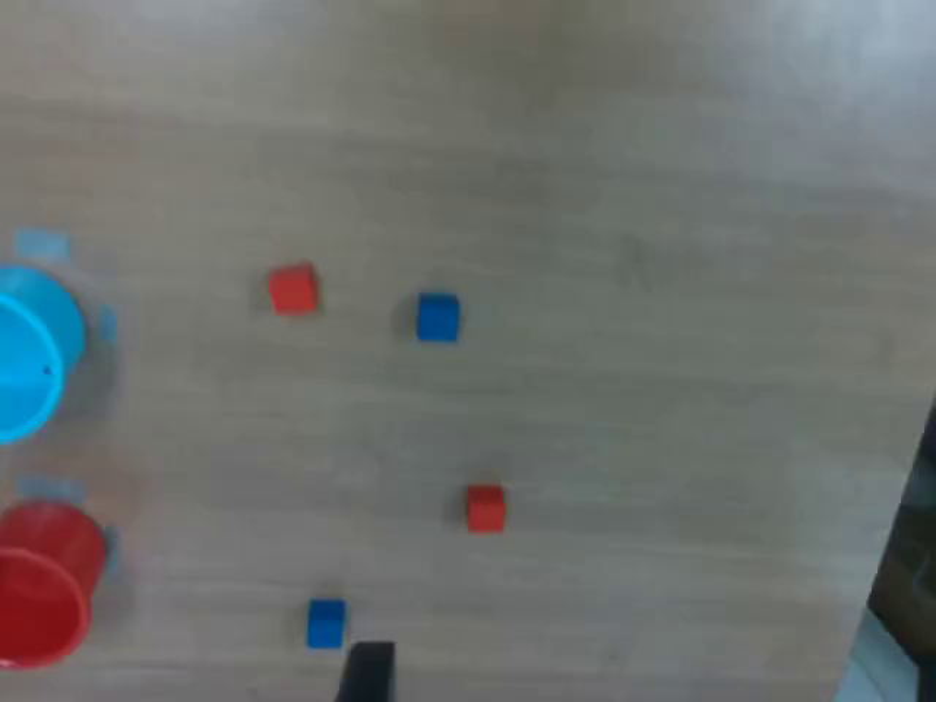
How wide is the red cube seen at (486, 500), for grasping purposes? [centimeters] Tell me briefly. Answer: About 2.7 centimeters.
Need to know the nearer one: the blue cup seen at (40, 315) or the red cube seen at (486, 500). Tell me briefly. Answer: Looks like the blue cup.
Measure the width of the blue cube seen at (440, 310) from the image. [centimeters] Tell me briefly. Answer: Somewhere near 2.6 centimeters.
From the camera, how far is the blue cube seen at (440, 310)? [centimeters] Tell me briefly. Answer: Somewhere near 57.2 centimeters.
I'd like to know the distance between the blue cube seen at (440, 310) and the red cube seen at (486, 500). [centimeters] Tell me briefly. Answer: About 14.7 centimeters, straight-line.
